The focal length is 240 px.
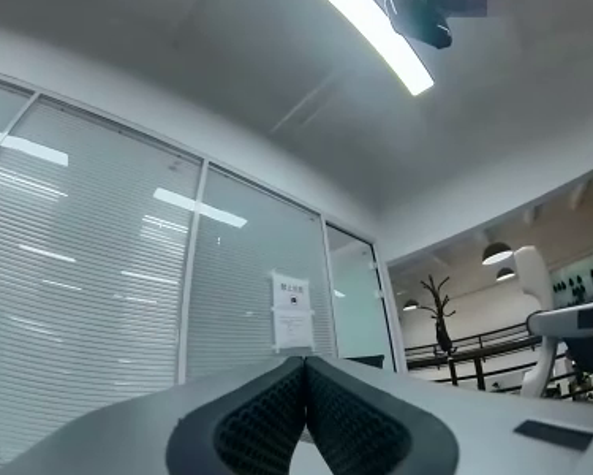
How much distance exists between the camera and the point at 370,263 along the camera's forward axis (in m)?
2.493

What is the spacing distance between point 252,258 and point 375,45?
153.5cm

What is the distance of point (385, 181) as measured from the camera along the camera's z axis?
3021 mm

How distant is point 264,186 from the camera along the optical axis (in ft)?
5.554

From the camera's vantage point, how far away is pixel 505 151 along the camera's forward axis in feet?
6.545

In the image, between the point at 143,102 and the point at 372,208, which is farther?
the point at 372,208

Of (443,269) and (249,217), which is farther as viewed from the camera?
(443,269)

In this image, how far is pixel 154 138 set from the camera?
1210 mm

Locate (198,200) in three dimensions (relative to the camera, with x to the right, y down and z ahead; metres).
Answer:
(-0.555, -0.211, 1.292)

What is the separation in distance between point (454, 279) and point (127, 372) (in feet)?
20.693

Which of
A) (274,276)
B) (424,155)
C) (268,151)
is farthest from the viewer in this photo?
(424,155)

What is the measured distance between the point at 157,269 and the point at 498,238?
19.285 ft

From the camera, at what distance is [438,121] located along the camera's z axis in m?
2.462

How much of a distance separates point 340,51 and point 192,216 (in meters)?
1.929

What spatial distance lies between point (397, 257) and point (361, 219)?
0.596m

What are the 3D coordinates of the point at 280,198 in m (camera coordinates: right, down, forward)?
(-0.122, -0.297, 1.806)

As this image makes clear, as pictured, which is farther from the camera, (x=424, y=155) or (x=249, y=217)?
(x=424, y=155)

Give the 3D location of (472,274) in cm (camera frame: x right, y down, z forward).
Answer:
(425.3, 89.7, 496.5)

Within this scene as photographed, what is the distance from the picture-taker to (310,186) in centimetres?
215.7

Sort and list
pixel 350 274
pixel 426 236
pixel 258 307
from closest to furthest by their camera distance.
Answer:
1. pixel 258 307
2. pixel 350 274
3. pixel 426 236

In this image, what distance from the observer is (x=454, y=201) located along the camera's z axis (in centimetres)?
227.1

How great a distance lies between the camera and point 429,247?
2359 millimetres

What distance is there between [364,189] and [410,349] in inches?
164.42
